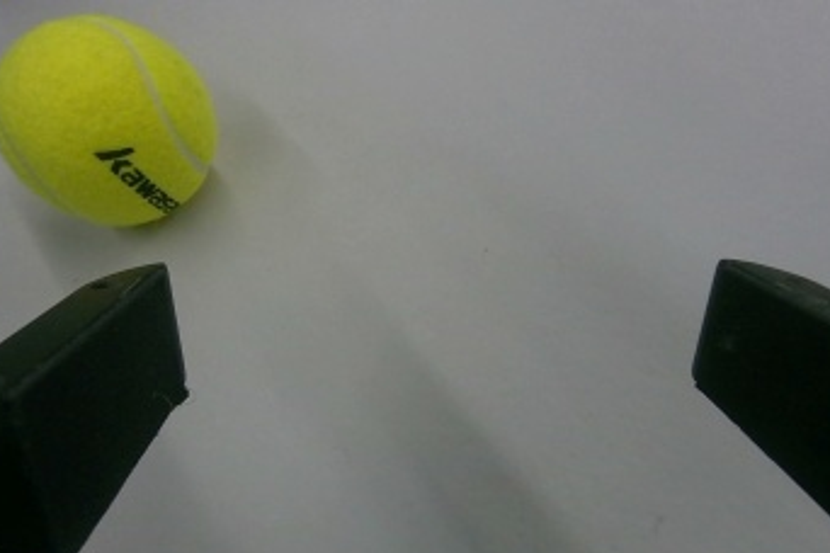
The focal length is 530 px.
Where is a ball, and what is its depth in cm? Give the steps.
Position in the image: (107, 117)
Opposite edges: (32, 190), (173, 49)
Size in the image = sqrt((173 - 32)^2 + (190 - 49)^2) = 199 px
Actual size ≈ 6.2 cm
Distance = focal length * actual size / size in the image = 530 * 6.2 / 199 = 16.5 cm
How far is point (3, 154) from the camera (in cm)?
15.9
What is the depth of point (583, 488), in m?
0.15
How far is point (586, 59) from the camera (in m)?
0.25
